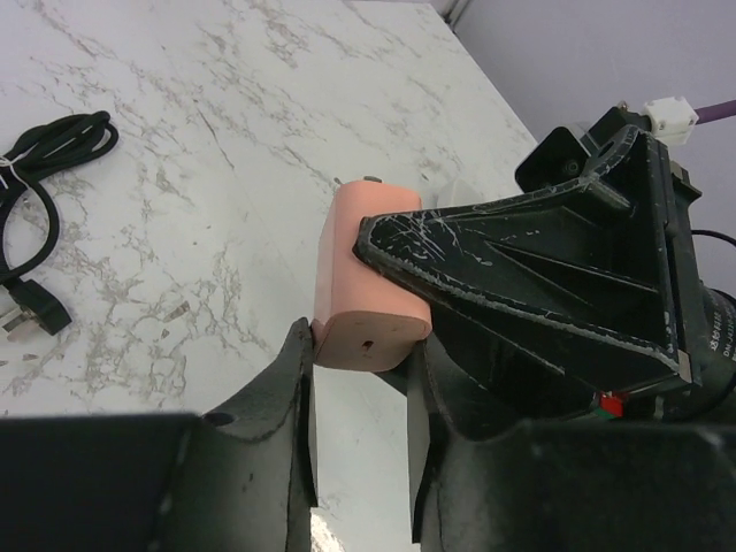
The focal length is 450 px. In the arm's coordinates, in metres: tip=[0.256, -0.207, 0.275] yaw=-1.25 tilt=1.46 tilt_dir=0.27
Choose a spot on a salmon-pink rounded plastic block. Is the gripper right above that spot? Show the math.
Salmon-pink rounded plastic block: pixel (369, 322)
Going straight down, the gripper lands at: (369, 333)
Offset right in the picture ≈ -0.012 m
Offset up in the picture ≈ -0.012 m (measured parallel to the ground, though from here the point appears above the landing spot)
Picture right, in the arm's axes = (cos(yaw), sin(yaw)) = (cos(-1.25), sin(-1.25)) = (0.315, -0.949)
Picture up, in the arm's axes = (-sin(yaw), cos(yaw)) = (0.949, 0.315)
Move = offset right × picture right + offset up × picture up = -0.012 × (0.315, -0.949) + (-0.012) × (0.949, 0.315) = (-0.015, 0.008) m
Goal = tip + move = (0.256, -0.207) + (-0.015, 0.008) = (0.241, -0.199) m
Distance to move = √((-0.015)² + 0.008²) = 0.017 m
Lined up (within 0.02 m)? 0.017 < 0.02, so yes
